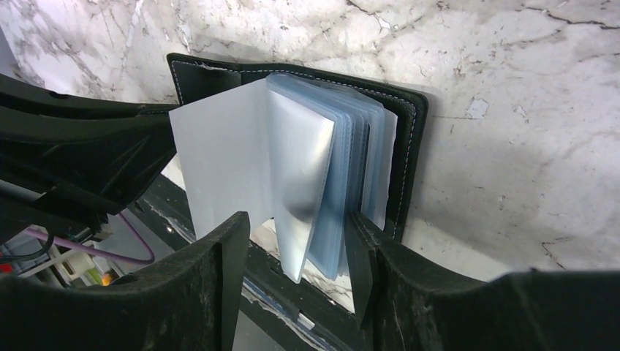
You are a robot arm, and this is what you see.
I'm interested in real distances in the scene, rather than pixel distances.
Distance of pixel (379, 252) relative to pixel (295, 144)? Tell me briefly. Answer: Roughly 0.068 metres in a straight line.
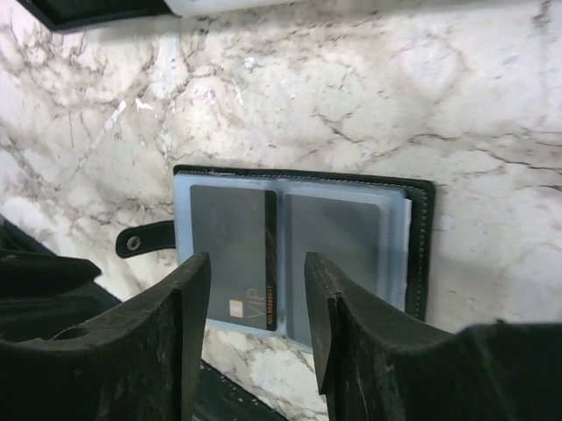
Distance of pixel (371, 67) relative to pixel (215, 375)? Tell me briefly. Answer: Roughly 0.239 metres in a straight line.
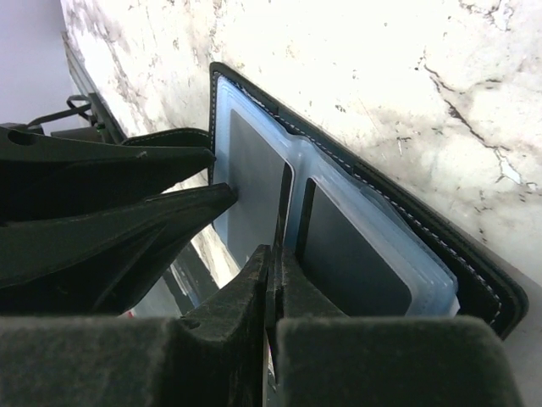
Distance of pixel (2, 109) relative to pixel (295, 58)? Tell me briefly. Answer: Roughly 0.691 metres in a straight line.
